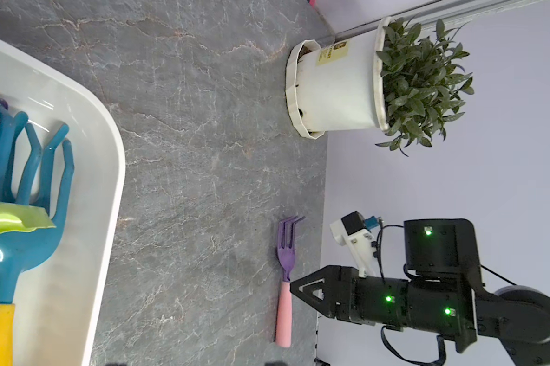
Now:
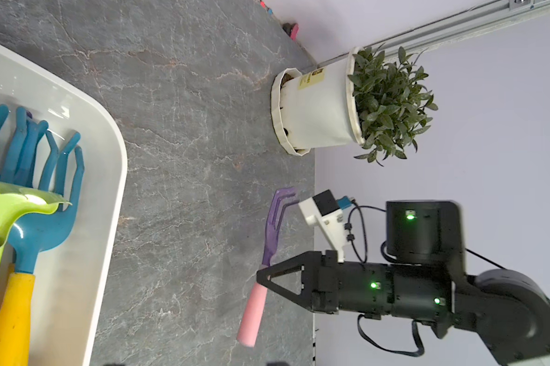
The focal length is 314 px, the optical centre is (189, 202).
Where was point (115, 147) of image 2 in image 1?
[111, 144]
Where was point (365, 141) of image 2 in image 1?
[389, 128]
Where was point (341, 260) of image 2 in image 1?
[362, 275]
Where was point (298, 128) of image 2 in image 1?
[315, 110]
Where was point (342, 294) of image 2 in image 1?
[361, 306]
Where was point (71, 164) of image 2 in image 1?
[58, 163]
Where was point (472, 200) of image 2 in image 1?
[497, 191]
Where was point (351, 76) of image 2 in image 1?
[380, 53]
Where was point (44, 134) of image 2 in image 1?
[23, 129]
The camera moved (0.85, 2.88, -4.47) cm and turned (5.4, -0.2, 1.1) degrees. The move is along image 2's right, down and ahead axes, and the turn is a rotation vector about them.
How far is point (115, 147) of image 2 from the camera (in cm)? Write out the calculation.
Match in image 1: (111, 144)
Lens distortion: small
With the camera's turn undone = (111, 144) rotated by (-5.4, 0.2, -1.1) degrees = (112, 176)
Disparity in y = 176 - 147 = 29 px
Pixels from centre = 176 - 202 = -26 px
Depth = (focal length * move down - pixels from centre * move ahead) / disparity = (314 * 2.88 - (-26) * (-4.47)) / 29 = (904.32 - 116.22) / 29 = 788.1 / 29 = 27.2 cm
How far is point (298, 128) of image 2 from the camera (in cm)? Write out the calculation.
Match in image 1: (315, 110)
Lens distortion: small
With the camera's turn undone = (315, 110) rotated by (-5.4, 0.2, -1.1) degrees = (312, 139)
Disparity in x = 312 - 298 = 14 px
Pixels from centre = 312 - 189 = 123 px
Depth = (focal length * move right - pixels from centre * move ahead) / disparity = (314 * 0.85 - 123 * (-4.47)) / 14 = (266.9 - (-549.81)) / 14 = 816.71 / 14 = 58.3 cm
